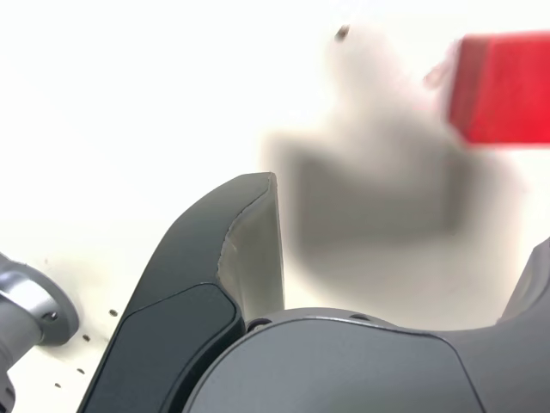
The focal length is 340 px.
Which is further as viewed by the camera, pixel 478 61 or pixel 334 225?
pixel 334 225

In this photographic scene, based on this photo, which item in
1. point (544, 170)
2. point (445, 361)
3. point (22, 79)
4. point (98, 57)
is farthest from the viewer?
point (22, 79)

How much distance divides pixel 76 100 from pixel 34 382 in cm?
41.1

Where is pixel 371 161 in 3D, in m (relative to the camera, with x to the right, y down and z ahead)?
(0.056, -0.026, 0.190)

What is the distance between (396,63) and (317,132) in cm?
5.3

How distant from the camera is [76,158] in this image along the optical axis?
0.797 feet

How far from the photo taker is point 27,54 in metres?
0.213

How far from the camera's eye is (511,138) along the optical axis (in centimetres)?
12.9

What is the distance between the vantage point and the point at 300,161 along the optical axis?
20.1cm

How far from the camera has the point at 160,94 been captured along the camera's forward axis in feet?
0.666

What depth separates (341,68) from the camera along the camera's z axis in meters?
0.171

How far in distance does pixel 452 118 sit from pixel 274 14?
10.2 centimetres

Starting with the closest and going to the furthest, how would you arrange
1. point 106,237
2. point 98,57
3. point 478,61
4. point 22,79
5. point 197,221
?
point 197,221 < point 478,61 < point 98,57 < point 22,79 < point 106,237

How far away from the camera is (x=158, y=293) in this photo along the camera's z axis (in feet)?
0.241

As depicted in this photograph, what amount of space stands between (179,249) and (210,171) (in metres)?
0.141

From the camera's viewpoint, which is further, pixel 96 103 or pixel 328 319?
pixel 96 103

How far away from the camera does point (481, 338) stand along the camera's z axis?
5.5cm

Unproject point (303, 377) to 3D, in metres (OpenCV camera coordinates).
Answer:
(0.005, 0.027, 0.052)

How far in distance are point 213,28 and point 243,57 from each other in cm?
2.1

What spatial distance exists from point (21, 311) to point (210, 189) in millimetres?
238

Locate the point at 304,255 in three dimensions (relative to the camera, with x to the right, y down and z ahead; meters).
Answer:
(0.022, 0.033, 0.232)

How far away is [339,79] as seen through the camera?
17.4cm

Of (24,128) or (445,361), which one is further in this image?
(24,128)
